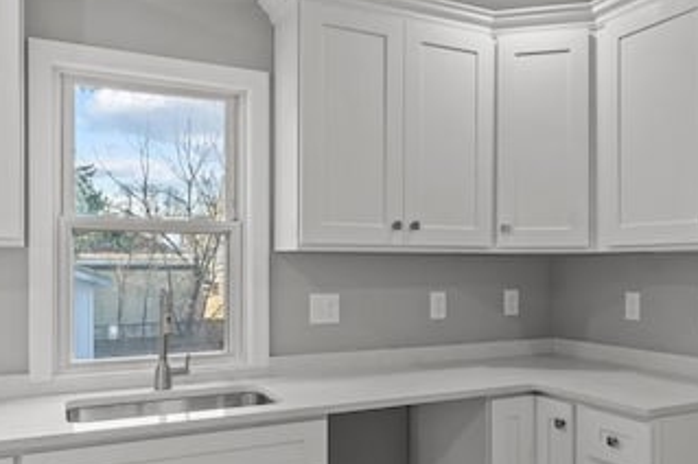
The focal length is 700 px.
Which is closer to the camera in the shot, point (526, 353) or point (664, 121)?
point (664, 121)

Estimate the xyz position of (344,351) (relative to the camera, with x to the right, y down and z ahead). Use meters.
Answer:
(-0.01, 0.51, 3.03)

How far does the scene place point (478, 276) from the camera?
3.34 metres

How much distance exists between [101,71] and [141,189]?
45 cm

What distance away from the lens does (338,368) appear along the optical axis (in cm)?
299

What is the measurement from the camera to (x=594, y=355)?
10.5 feet

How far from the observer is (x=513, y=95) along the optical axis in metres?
2.94

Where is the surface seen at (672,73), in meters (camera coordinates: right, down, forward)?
(1.18, -0.58, 2.44)

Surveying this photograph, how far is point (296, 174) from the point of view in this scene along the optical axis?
265cm

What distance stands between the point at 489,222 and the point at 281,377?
1.06 metres

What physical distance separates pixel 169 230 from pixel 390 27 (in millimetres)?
1169

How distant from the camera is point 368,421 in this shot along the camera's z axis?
304 centimetres

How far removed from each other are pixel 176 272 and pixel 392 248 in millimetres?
860

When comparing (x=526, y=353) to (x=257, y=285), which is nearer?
(x=257, y=285)

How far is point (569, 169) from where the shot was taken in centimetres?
284

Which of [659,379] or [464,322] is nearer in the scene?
[659,379]

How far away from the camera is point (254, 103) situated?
2.89 m

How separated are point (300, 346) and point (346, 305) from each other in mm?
268

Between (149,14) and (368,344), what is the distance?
1.59m

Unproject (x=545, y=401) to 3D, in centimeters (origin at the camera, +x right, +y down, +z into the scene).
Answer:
(75, 64, 257)

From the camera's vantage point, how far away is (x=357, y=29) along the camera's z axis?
271cm
